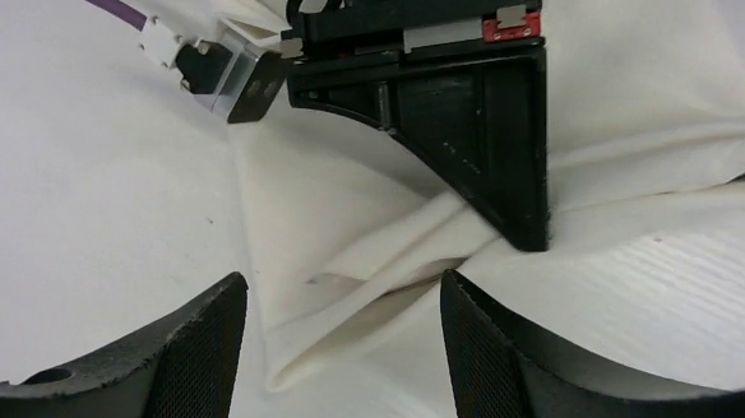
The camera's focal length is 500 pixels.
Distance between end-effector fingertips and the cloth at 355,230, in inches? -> 4.1 in
